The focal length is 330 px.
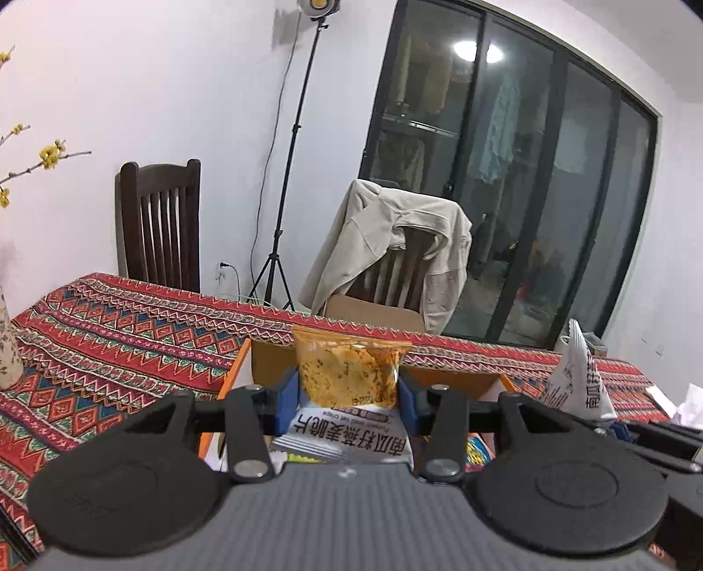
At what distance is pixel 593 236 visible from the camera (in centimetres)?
189.1

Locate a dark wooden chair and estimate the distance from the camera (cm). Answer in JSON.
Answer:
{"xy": [161, 224], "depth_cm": 79.1}

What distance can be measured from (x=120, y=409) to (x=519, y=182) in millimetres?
2289

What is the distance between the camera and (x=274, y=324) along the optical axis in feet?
1.768

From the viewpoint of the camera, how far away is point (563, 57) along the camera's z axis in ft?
4.717

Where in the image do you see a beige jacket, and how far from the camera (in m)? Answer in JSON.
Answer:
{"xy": [396, 246], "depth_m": 1.205}

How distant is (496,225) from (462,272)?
106.2 centimetres

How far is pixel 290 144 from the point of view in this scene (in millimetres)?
1531

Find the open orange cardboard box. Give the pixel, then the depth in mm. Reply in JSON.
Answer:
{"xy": [237, 369], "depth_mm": 305}

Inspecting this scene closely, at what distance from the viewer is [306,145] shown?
1.570 m

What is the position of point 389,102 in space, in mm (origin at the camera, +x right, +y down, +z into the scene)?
(250, -1138, 1729)

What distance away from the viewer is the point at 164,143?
72.6 cm

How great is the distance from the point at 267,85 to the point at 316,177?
55.8 cm

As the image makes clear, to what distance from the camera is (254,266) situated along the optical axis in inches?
69.19

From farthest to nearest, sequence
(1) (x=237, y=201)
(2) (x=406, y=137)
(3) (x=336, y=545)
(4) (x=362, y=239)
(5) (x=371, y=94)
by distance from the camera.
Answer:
(2) (x=406, y=137), (5) (x=371, y=94), (1) (x=237, y=201), (4) (x=362, y=239), (3) (x=336, y=545)

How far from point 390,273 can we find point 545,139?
1505 mm

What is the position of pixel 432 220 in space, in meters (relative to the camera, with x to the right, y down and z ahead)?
(0.309, -0.263, 1.163)

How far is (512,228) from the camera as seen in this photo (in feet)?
6.577

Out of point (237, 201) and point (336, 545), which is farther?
point (237, 201)

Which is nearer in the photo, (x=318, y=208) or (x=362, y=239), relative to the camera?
(x=362, y=239)

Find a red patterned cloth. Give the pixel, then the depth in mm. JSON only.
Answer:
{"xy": [110, 316], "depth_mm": 431}
